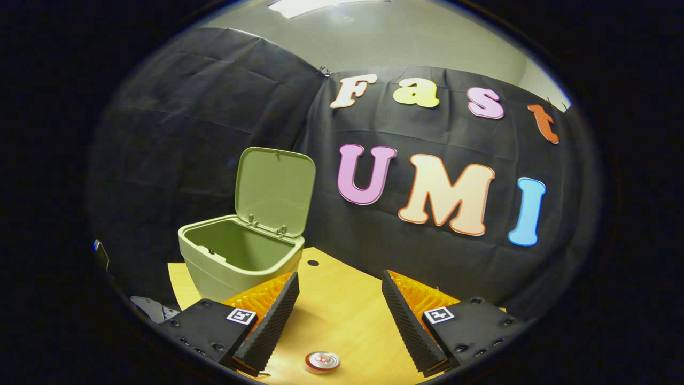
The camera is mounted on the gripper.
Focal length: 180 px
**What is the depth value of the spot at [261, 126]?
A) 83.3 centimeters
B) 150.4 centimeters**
A)

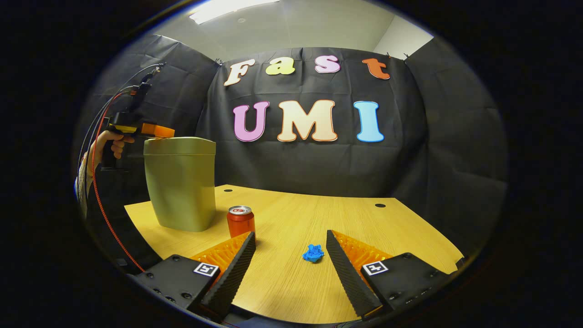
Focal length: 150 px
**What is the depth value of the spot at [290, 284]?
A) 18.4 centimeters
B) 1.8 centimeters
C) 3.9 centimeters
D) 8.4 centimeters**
A)

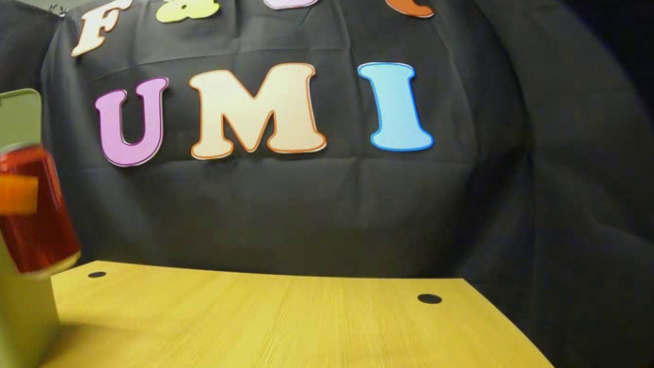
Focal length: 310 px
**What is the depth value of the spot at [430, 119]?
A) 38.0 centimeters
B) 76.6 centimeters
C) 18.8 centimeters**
B)

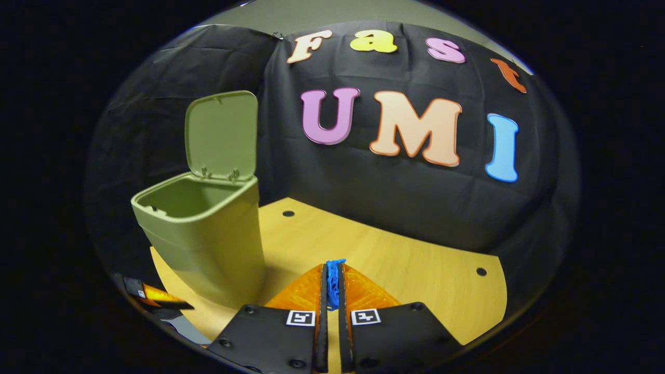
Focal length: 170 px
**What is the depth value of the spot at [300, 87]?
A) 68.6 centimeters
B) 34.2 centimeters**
A)

